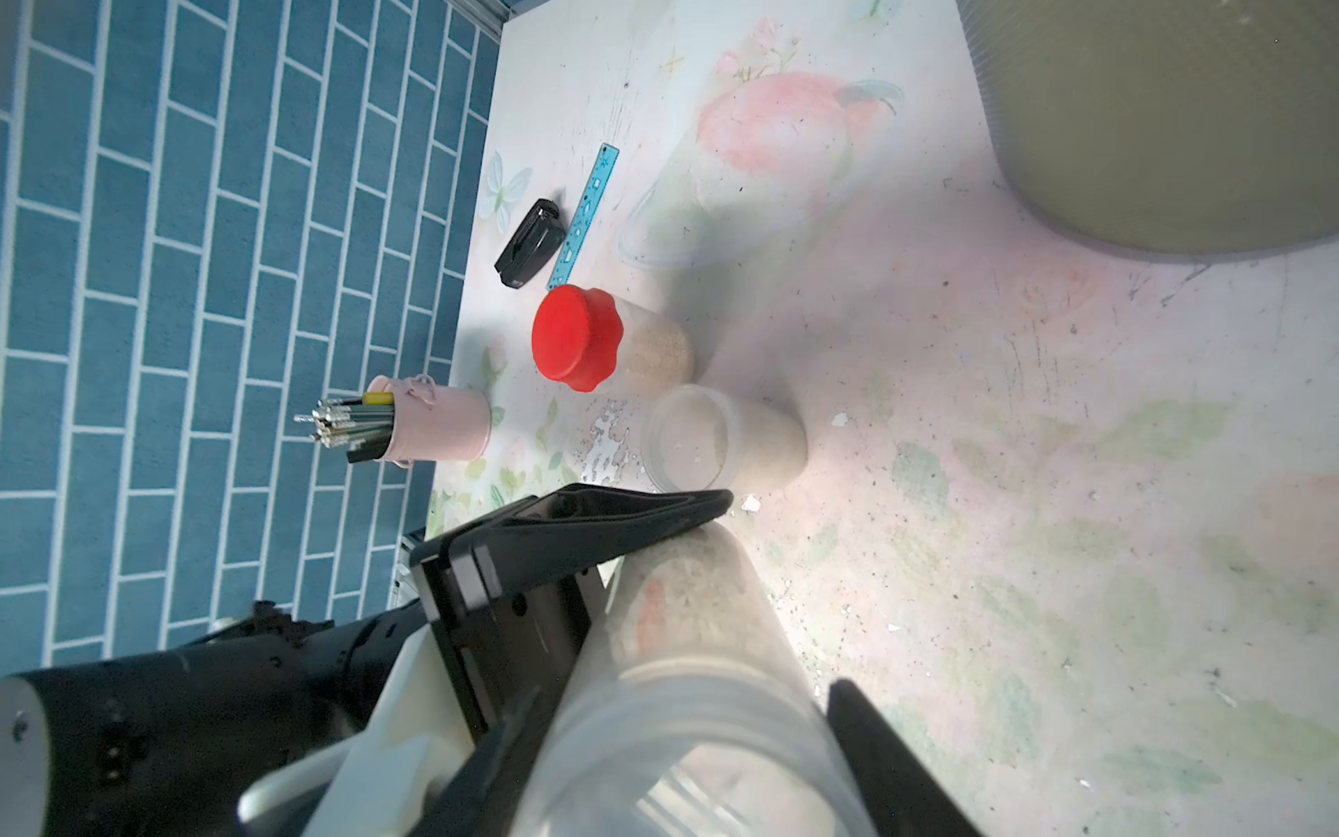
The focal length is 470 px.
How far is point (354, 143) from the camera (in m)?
0.585
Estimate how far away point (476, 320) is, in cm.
64.9
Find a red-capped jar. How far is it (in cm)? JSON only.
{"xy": [607, 347], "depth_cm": 33.6}
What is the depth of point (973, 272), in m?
0.302
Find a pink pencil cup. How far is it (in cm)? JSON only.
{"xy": [443, 416], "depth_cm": 56.4}
